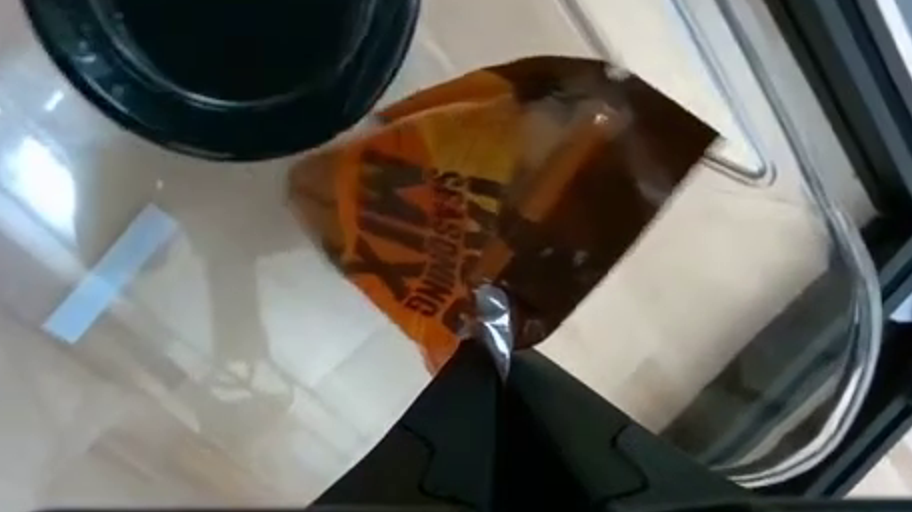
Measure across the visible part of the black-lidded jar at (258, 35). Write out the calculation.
True size ≈ 4.2 cm
Edge pixels: (37, 35), (413, 35)
Size in the image = 413 − 37 = 376 px
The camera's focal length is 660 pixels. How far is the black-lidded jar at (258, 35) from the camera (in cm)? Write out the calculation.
Depth = focal length × true size ÷ size in the image = 660 × 4.2 ÷ 376 = 7.4 cm
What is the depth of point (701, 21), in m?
0.21
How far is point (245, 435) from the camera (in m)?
0.20
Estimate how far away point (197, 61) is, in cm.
7.4
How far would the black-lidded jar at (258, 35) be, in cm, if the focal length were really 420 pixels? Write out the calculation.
Depth = focal length × true size ÷ size in the image = 420 × 4.2 ÷ 376 = 4.7 cm
